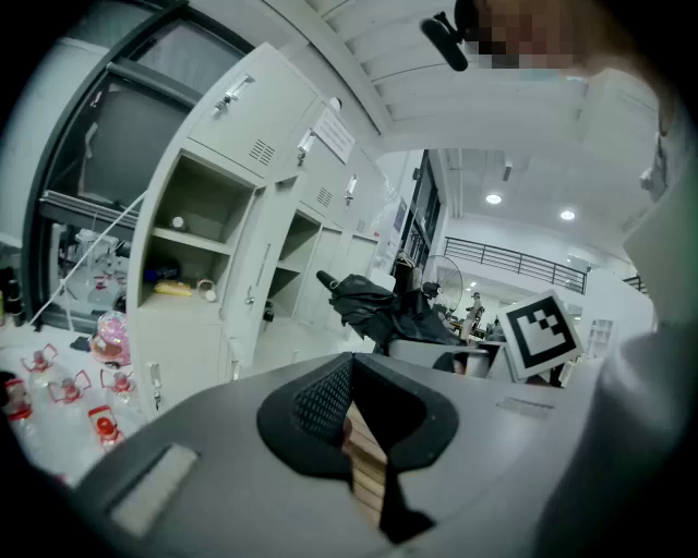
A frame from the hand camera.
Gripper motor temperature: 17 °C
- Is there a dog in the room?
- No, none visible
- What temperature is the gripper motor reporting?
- 17 °C
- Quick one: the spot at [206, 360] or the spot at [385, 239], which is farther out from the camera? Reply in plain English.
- I'd go with the spot at [385, 239].
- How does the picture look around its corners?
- Dark, with heavy vignetting
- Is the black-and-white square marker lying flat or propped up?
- Propped up at a tilt
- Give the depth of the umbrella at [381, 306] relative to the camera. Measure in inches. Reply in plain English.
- About 9.0 in.
